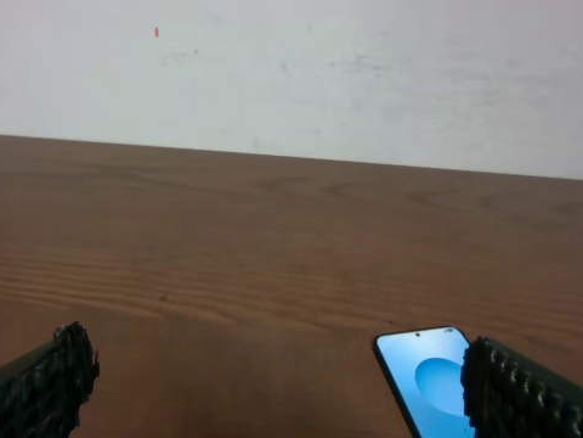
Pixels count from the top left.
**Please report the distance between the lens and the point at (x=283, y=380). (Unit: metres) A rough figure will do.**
0.28m.

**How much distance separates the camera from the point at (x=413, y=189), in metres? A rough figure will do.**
0.56m.

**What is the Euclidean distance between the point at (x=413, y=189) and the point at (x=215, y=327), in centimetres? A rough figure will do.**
36cm.

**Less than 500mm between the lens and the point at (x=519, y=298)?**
Yep.

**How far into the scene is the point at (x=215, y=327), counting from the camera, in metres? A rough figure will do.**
0.32m.

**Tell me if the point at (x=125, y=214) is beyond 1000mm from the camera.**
Nope.

